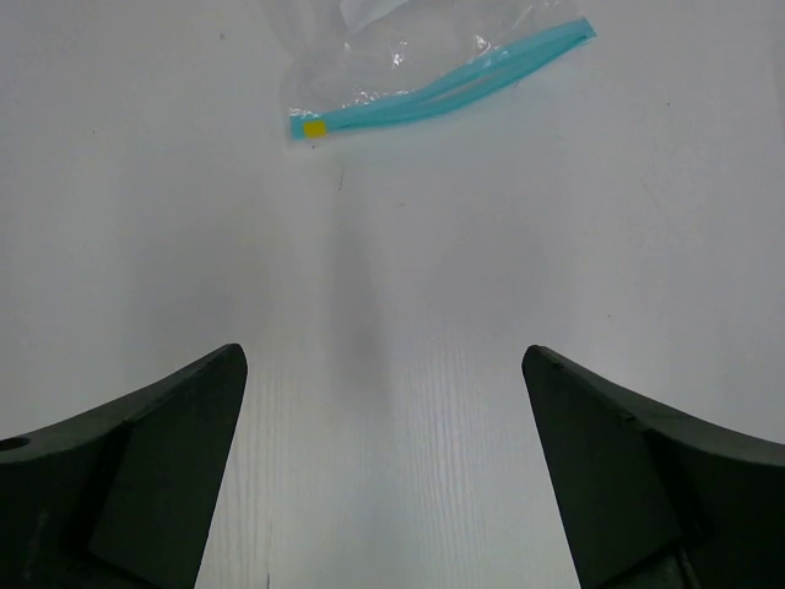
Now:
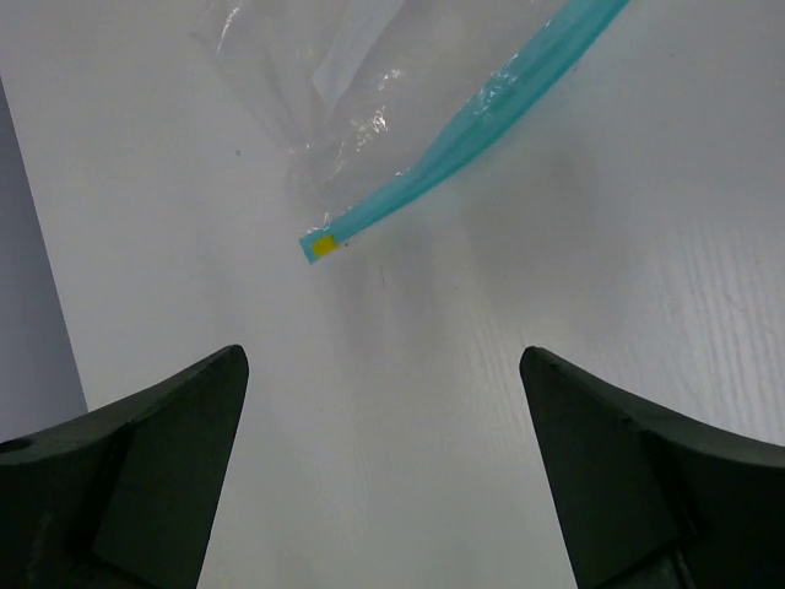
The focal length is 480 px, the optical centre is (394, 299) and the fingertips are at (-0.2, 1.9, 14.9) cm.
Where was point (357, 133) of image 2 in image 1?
[374, 51]
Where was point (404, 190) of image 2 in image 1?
[393, 110]
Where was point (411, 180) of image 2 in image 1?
[407, 101]
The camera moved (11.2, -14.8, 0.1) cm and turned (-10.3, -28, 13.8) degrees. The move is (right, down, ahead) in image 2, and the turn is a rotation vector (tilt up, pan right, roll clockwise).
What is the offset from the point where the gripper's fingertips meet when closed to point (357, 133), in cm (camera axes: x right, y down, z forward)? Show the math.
Same point in image 1: (374, 51)
Lens distortion: small
Corrected for the turn = (374, 51) rotated by (10.3, 28, -13.8) degrees = (548, -114)
Shift in y = -114 − 133 = -247 px
Pixels from centre = -114 − 299 = -413 px
Depth = (focal length × move down − pixels from centre × move ahead) / shift = (480 × (-14.8) − (-413) × 0.1) / (-247) = (-7104 − (-41.3)) / (-247) = -7062.7 / (-247) = 28.6 cm
Right of the camera = (x − centre x) × depth / focal length = (357 − 394) × 28.6 / 480 = -2.2 cm
Down from the camera = (y − centre y) × depth / focal length = (133 − 299) × 28.6 / 480 = -9.9 cm
From the fingertips = (right, down, depth) − fingertips = (-2.2, -9.9, 28.6) − (-0.2, 1.9, 14.9) = (-2.0, -11.8, 13.7) cm
Would closing now pinch that exact spot? no
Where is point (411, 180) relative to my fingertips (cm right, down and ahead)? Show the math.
Same point in image 1: (407, 101)
Lens distortion: small
Corrected for the turn = (407, 101) rotated by (10.3, 28, -13.8) degrees = (603, -73)
Shift in y = -73 − 180 = -253 px
Pixels from centre = -73 − 299 = -372 px
Depth = (focal length × move down − pixels from centre × move ahead) / shift = (480 × (-14.8) − (-372) × 0.1) / (-253) = (-7104 − (-37.2)) / (-253) = -7066.8 / (-253) = 27.9 cm
Right of the camera = (x − centre x) × depth / focal length = (411 − 394) × 27.9 / 480 = 1.0 cm
Down from the camera = (y − centre y) × depth / focal length = (180 − 299) × 27.9 / 480 = -6.9 cm
From the fingertips = (right, down, depth) − fingertips = (1.0, -6.9, 27.9) − (-0.2, 1.9, 14.9) = (1.2, -8.8, 13.0) cm
Would closing now pinch that exact spot? no
